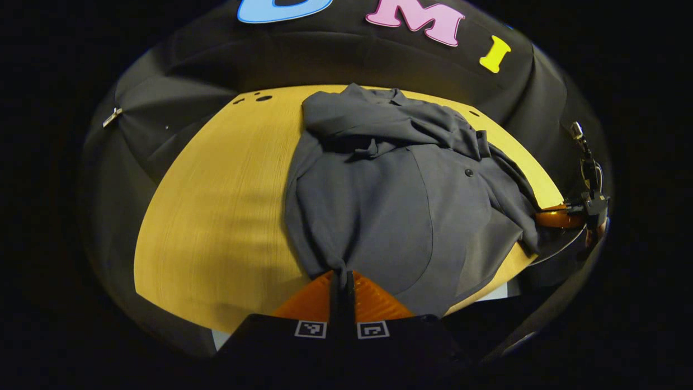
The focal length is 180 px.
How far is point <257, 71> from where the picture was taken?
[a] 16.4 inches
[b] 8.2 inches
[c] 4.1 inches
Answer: [a] 16.4 inches
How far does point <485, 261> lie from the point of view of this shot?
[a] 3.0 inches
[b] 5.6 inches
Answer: [b] 5.6 inches
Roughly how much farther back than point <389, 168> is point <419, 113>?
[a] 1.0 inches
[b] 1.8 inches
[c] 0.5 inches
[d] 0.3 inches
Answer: [b] 1.8 inches
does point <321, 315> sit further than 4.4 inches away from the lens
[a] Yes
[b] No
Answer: [b] No
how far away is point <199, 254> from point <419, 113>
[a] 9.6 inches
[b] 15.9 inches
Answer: [b] 15.9 inches
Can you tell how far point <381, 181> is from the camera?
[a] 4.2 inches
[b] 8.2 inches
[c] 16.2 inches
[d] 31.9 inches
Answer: [b] 8.2 inches
